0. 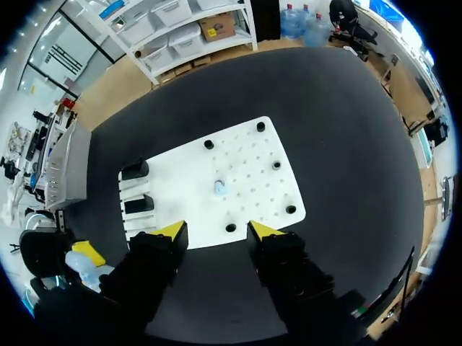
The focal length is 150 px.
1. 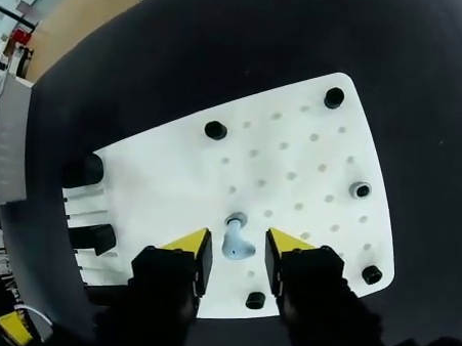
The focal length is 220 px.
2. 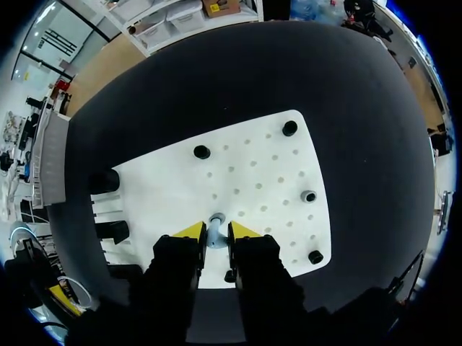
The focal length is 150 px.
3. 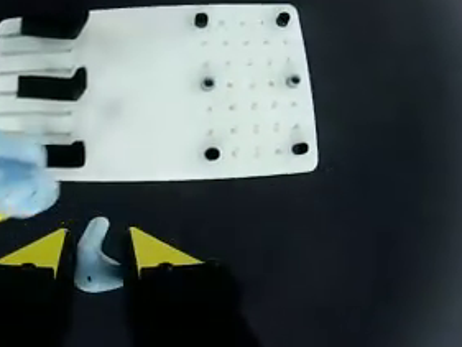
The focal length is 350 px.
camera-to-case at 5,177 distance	13.8 centimeters
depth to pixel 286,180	31.4 centimeters
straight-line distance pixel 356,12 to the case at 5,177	35.8 centimeters
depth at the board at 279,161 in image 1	13.5 centimeters
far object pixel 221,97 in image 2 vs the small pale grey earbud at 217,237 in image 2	pixel 221,97 in image 2
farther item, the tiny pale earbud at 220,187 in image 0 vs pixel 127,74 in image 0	pixel 127,74 in image 0
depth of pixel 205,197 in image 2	13.5 centimeters
